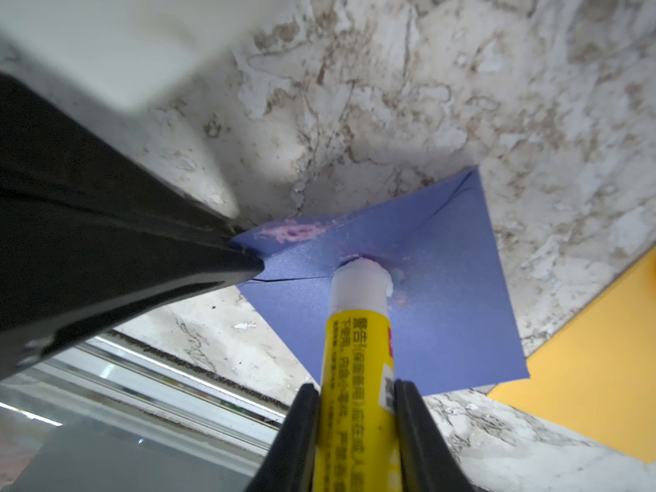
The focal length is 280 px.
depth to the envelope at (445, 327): 12.5 cm
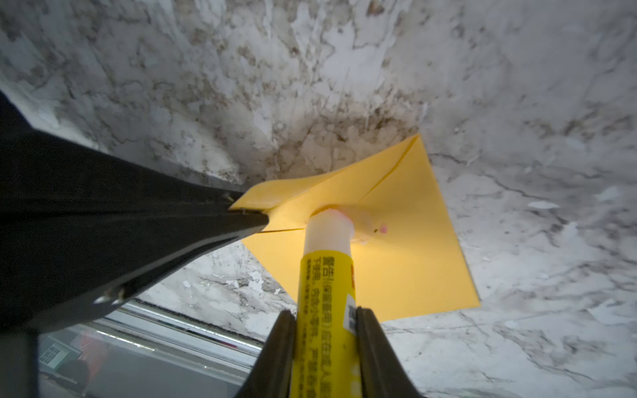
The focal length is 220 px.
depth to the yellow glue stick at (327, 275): 7.6 cm
